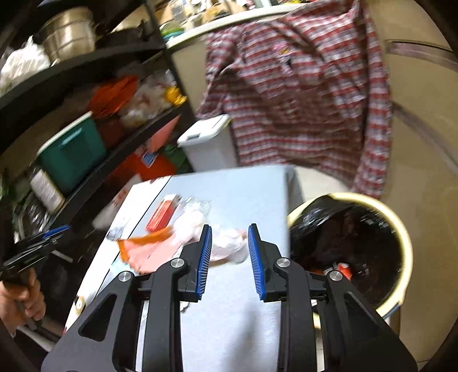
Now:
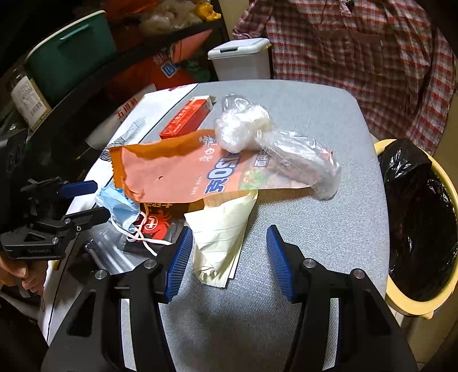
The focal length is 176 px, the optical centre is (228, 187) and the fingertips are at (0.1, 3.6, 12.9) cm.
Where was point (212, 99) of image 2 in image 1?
[178, 197]
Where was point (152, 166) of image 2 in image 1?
[143, 250]
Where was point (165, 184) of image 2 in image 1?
[153, 260]
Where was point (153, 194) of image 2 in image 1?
[146, 266]
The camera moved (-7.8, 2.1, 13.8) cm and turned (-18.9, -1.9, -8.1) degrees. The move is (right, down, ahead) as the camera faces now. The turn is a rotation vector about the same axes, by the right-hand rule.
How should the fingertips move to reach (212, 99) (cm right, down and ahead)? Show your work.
Match in image 1: (178, 197)
Lens distortion: too large to triangulate
Depth ≈ 29.7 cm
Right of the camera ≈ -3.0 cm
Down from the camera ≈ -16.3 cm
Offset = (right, down, depth) - fingertips = (-3.0, -16.3, 29.7) - (0.1, 3.6, 12.9) = (-3.1, -19.9, 16.8) cm
Between the fingers? no
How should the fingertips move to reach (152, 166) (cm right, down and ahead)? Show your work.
Match in image 1: (143, 250)
Lens distortion: too large to triangulate
Depth ≈ 18.4 cm
Right of the camera ≈ -8.6 cm
Down from the camera ≈ -2.3 cm
Offset = (right, down, depth) - fingertips = (-8.6, -2.3, 18.4) - (0.1, 3.6, 12.9) = (-8.7, -5.9, 5.5) cm
Between the fingers? no
